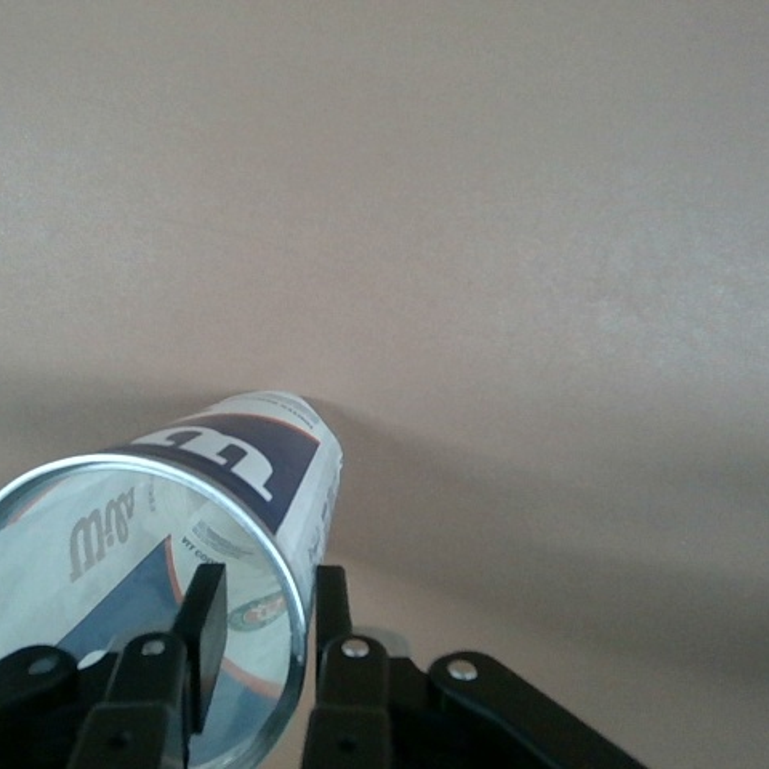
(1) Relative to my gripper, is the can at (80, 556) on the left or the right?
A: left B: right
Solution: A
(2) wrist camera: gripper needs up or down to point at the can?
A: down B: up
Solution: B
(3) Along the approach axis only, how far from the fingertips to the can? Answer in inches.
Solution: 0.6 inches
